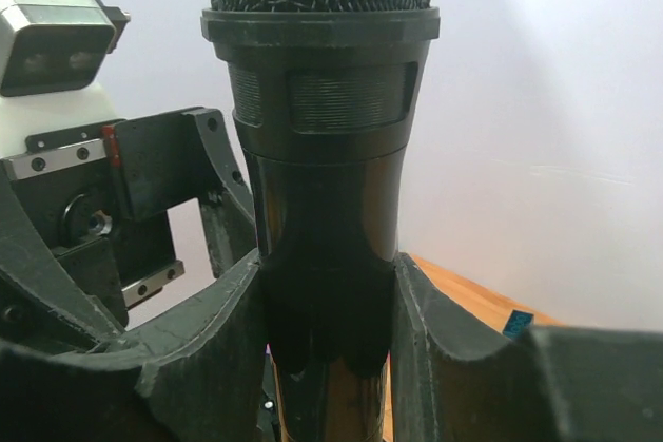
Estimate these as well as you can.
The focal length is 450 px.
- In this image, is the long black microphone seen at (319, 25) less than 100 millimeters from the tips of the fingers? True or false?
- true
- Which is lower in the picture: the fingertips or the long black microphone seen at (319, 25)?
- the fingertips
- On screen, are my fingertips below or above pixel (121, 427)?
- above
